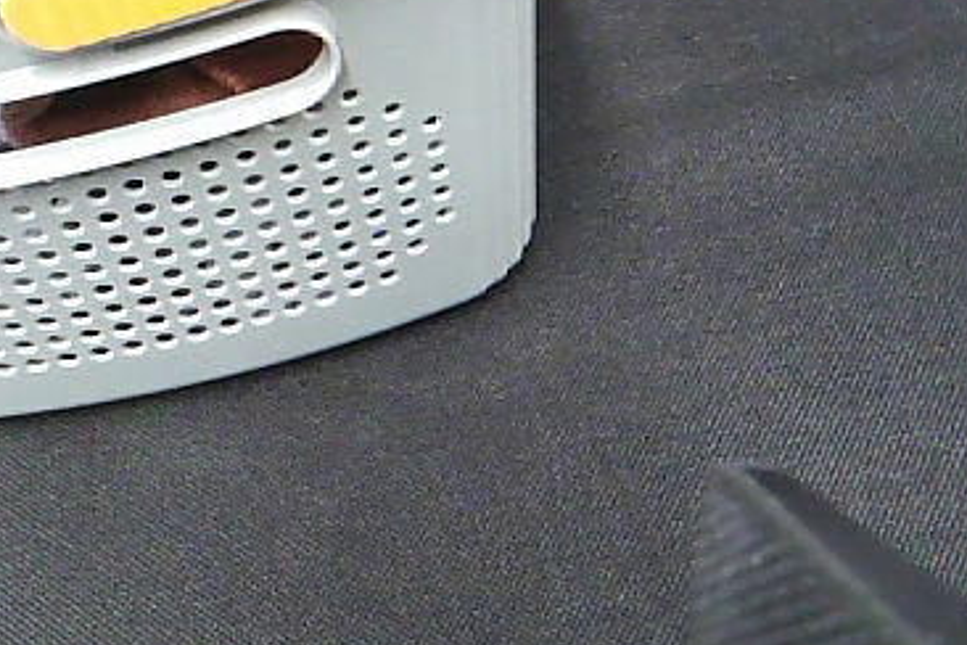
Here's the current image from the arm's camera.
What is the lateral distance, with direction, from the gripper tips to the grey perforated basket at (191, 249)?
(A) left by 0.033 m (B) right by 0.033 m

(A)

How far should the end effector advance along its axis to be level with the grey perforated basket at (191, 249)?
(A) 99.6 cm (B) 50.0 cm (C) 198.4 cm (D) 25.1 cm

(D)

